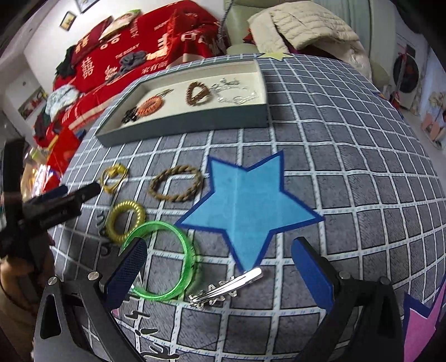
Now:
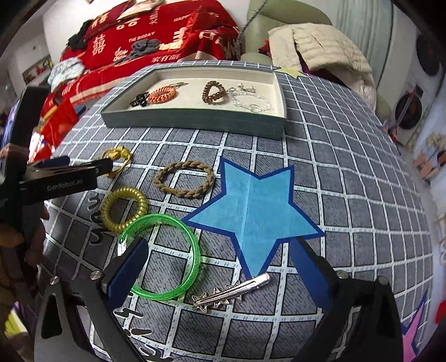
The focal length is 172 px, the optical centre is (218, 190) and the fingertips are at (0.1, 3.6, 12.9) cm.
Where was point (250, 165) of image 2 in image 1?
[237, 159]
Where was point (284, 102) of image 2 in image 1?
[265, 87]
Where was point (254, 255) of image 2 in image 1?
[246, 250]
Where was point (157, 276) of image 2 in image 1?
[159, 279]
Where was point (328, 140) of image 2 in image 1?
[320, 117]
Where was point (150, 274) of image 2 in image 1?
[152, 277]
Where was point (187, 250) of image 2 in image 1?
[183, 251]
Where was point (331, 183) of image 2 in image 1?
[326, 162]
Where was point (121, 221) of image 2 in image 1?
[124, 232]
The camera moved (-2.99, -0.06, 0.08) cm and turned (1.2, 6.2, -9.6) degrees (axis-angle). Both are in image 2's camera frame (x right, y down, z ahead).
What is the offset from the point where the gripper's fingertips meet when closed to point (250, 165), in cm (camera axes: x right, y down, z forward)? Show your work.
In image 1: (237, 159)
Lens distortion: small
With the camera's turn undone = (237, 159) rotated by (-1.2, -6.2, 9.6) degrees = (223, 165)
Shift in x = 223 - 250 = -27 px
Pixels from centre = 223 - 218 = 5 px
Depth = (focal length × move right - pixels from centre × move ahead) / shift = (172 × (-2.99) - 5 × 0.08) / (-27) = (-514.28 - 0.4) / (-27) = -514.68 / (-27) = 19.1 cm
Right of the camera ≈ 3.7 cm
Down from the camera ≈ -2.8 cm
From the fingertips = (right, down, depth) - fingertips = (3.7, -2.8, 19.1) - (0.1, 3.6, 12.9) = (3.6, -6.4, 6.2) cm
If I closed now, would that point be between the fingertips? no
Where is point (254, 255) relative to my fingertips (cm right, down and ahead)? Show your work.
In image 1: (246, 250)
Lens distortion: small
With the camera's turn undone = (246, 250) rotated by (-1.2, -6.2, 9.6) degrees = (217, 256)
Shift in x = 217 - 254 = -37 px
Pixels from centre = 217 - 218 = -1 px
Depth = (focal length × move right - pixels from centre × move ahead) / shift = (172 × (-2.99) - (-1) × 0.08) / (-37) = (-514.28 - (-0.08)) / (-37) = -514.2 / (-37) = 13.9 cm
Right of the camera ≈ 3.1 cm
Down from the camera ≈ 5.7 cm
From the fingertips = (right, down, depth) - fingertips = (3.1, 5.7, 13.9) - (0.1, 3.6, 12.9) = (3.0, 2.1, 1.0) cm
If I closed now, would that point be between the fingertips? no
